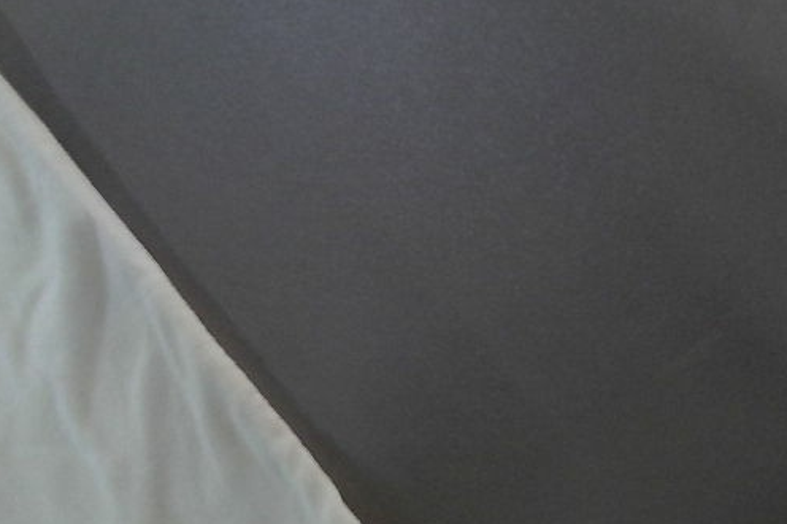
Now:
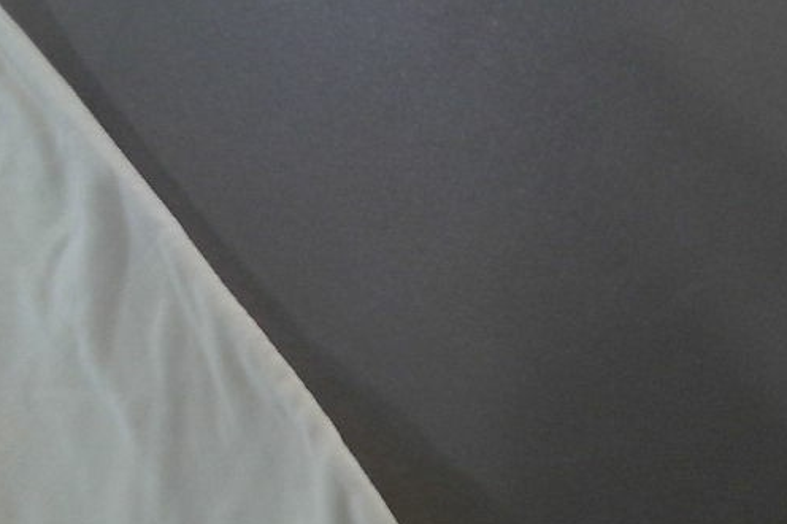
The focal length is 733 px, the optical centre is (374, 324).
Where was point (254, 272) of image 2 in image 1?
[242, 320]
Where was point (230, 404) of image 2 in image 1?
[219, 463]
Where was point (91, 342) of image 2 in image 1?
[70, 396]
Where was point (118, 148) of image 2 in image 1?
[95, 188]
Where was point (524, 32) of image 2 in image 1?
[526, 59]
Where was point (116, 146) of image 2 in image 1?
[93, 186]
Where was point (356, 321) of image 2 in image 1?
[351, 373]
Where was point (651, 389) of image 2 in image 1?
[671, 447]
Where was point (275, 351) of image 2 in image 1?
[265, 406]
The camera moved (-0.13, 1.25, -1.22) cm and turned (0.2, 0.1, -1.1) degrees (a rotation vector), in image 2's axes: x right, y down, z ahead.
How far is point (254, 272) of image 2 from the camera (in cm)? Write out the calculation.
In image 1: (242, 320)
Lens distortion: small
Without the rotation = (242, 320) rotated by (-0.2, -0.1, 1.1) degrees = (241, 320)
Shift in y = 320 − 272 = 48 px
Pixels from centre = 320 − 324 = -4 px
Depth = (focal length × move down − pixels from centre × move ahead) ÷ shift = (733 × 1.25 − (-4) × (-1.22)) ÷ 48 = (916.25 − 4.88) ÷ 48 = 911.37 ÷ 48 = 19.0 cm
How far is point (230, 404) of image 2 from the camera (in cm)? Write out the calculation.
In image 1: (219, 463)
Lens distortion: small
Without the rotation = (219, 463) rotated by (-0.2, -0.1, 1.1) degrees = (215, 463)
Shift in y = 463 − 404 = 59 px
Pixels from centre = 463 − 324 = 139 px
Depth = (focal length × move down − pixels from centre × move ahead) ÷ shift = (733 × 1.25 − 139 × (-1.22)) ÷ 59 = (916.25 − (-169.58)) ÷ 59 = 1085.83 ÷ 59 = 18.4 cm
